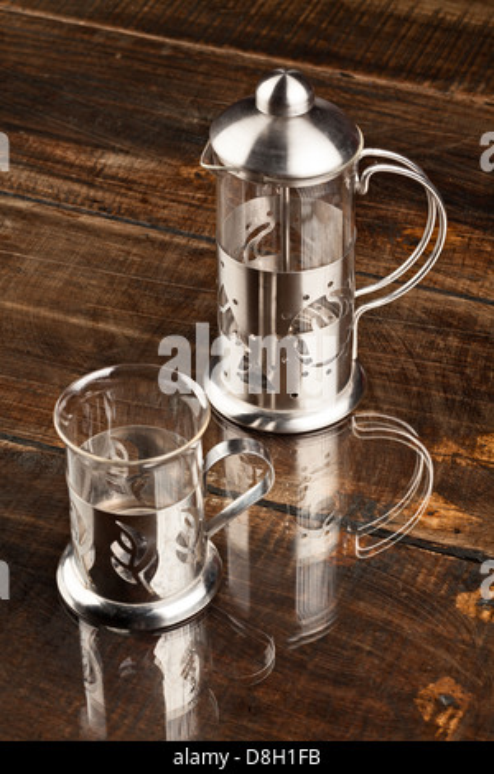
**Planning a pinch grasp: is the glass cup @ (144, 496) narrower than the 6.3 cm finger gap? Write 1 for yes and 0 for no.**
0

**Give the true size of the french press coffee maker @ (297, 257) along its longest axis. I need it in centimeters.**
18.8 cm

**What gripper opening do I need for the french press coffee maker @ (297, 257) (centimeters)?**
11.2 cm

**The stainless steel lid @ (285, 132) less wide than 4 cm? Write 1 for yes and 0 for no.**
0

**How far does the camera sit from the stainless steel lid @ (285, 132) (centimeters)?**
109.7 cm

